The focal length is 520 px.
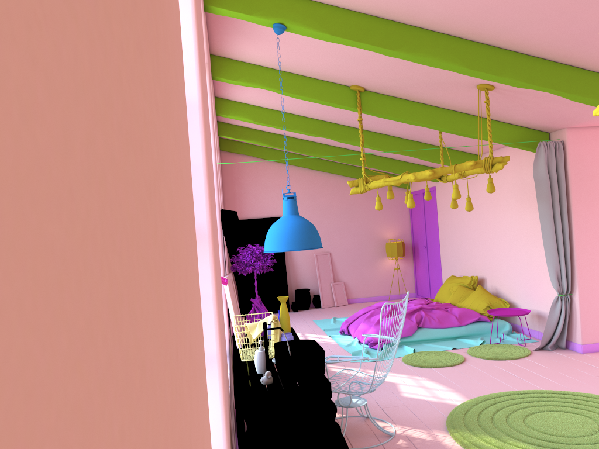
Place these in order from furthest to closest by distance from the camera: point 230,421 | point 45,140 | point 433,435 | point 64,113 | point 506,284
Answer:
1. point 506,284
2. point 433,435
3. point 230,421
4. point 64,113
5. point 45,140

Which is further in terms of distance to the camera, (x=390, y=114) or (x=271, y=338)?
(x=390, y=114)

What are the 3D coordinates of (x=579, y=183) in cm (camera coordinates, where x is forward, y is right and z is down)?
(674, 364, -61)

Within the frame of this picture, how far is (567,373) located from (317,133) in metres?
5.07

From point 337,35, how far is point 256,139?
5873 millimetres

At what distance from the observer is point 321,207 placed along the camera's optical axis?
40.7ft

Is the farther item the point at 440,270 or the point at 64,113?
the point at 440,270

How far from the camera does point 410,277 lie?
1268 centimetres

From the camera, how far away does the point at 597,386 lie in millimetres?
5448

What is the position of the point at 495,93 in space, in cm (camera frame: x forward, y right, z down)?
(598, 226, -158)

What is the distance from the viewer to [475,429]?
14.5ft

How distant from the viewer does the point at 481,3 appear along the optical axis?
4095 millimetres

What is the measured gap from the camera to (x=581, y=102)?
502cm

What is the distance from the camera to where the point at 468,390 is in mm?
5593

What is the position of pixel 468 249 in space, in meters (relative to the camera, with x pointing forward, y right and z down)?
(9.71, 3.17, 0.36)

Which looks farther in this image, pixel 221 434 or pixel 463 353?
pixel 463 353

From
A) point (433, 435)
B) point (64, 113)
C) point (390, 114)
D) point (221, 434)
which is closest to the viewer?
point (64, 113)

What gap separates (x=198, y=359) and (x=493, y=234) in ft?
28.0

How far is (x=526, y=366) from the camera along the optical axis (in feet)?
20.7

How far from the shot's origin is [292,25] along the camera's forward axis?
179 inches

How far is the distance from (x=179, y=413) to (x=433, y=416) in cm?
482

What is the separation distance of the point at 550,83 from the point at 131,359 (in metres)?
5.34

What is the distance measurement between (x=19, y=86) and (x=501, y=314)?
8057 mm
